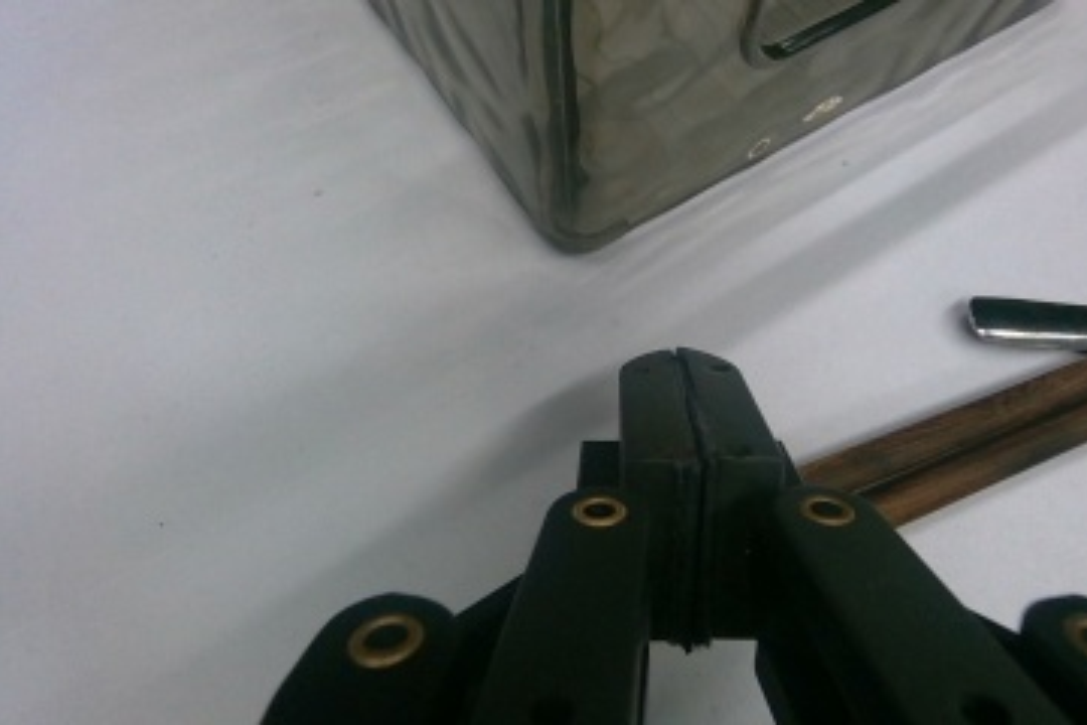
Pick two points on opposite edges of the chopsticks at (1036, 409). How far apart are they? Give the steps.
Physical span ≈ 1.4 cm
Endpoints: (1026, 381), (1054, 455)
Span in pixels = √((1054 − 1026)² + (455 − 381)²) = 79 px
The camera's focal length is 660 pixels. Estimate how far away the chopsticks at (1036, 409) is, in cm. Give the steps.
Depth = focal length × physical span / span in pixels = 660 × 1.4 / 79 = 11.7 cm
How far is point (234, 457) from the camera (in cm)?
11.5
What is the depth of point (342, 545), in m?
0.110
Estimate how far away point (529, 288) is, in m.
0.129
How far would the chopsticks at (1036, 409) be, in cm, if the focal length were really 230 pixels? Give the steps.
Depth = focal length × physical span / span in pixels = 230 × 1.4 / 79 = 4.1 cm
